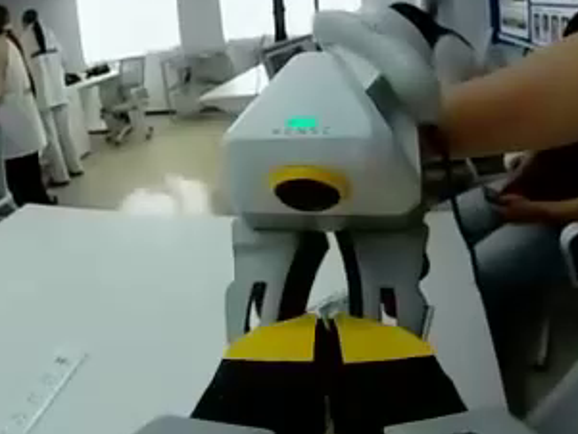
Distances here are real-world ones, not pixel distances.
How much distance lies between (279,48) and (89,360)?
765 millimetres

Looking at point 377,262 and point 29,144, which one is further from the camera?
point 29,144

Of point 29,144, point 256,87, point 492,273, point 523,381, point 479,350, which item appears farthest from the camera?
point 256,87

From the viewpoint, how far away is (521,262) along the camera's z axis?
971 millimetres

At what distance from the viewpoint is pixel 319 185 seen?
5.20 inches

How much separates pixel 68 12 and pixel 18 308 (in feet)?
19.11

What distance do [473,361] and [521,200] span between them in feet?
2.50

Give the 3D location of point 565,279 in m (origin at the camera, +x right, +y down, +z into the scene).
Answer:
(0.774, 0.223, 0.968)

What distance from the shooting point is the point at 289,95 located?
0.431ft

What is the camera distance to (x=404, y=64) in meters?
0.13

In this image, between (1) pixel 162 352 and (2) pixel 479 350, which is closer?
(2) pixel 479 350

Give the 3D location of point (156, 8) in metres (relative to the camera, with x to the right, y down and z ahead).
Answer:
(-1.803, -2.621, 4.620)

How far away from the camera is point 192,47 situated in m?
4.78

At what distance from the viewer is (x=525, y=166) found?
1088 mm

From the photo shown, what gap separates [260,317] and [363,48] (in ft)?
0.40

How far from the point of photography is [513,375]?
3.800 feet

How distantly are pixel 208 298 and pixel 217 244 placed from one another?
168 millimetres

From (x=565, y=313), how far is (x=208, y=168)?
2861 mm

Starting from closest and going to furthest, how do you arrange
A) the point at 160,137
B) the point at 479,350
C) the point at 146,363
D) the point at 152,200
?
the point at 479,350
the point at 146,363
the point at 152,200
the point at 160,137

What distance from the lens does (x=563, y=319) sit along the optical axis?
4.274 ft

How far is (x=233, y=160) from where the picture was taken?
13.3cm

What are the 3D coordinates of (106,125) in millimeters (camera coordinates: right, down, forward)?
(-2165, -973, 4374)
